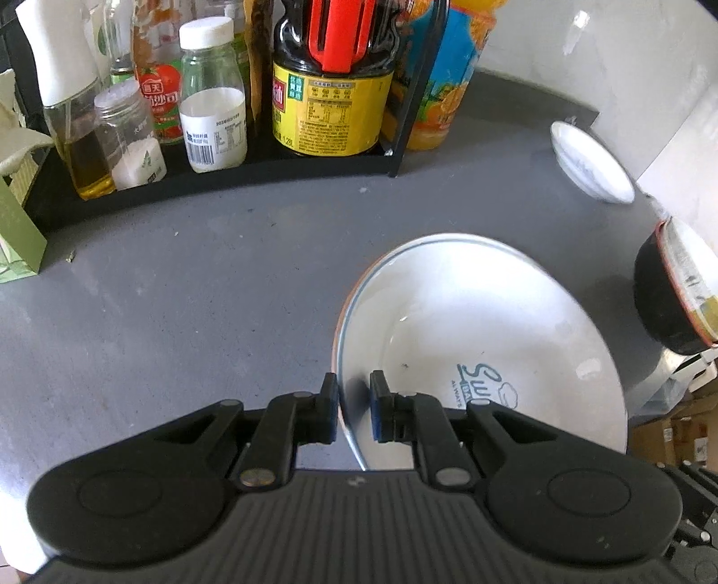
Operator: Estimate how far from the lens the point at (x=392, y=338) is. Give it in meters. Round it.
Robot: I'd say 0.19 meters.
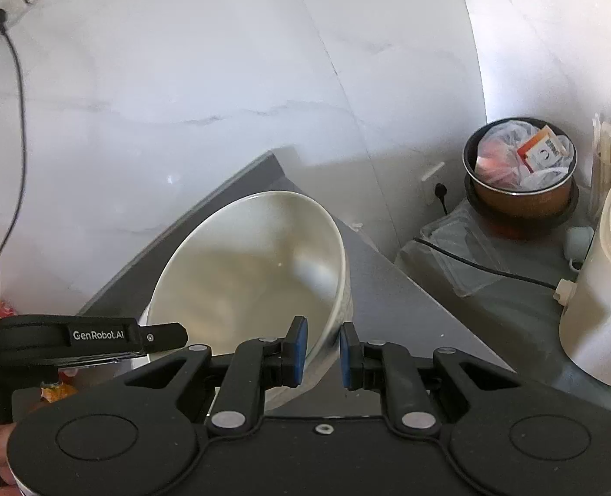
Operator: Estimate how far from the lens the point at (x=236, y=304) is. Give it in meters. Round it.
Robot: I'd say 0.22 meters.
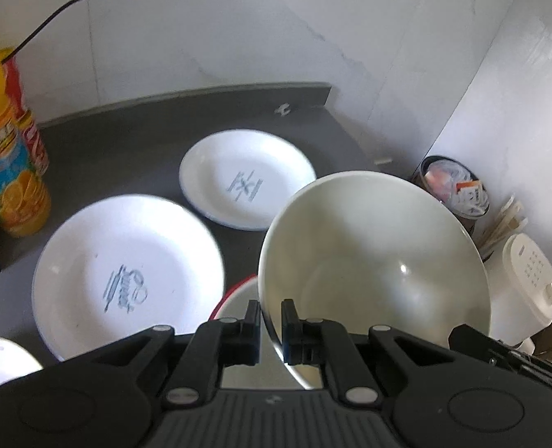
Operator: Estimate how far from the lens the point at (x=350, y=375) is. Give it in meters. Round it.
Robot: I'd say 0.07 meters.
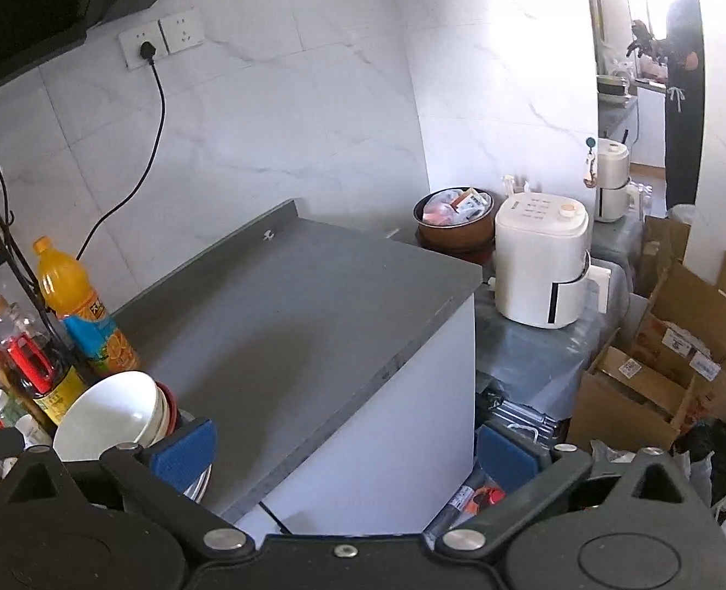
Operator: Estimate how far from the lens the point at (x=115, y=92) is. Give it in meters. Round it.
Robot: I'd say 0.59 meters.
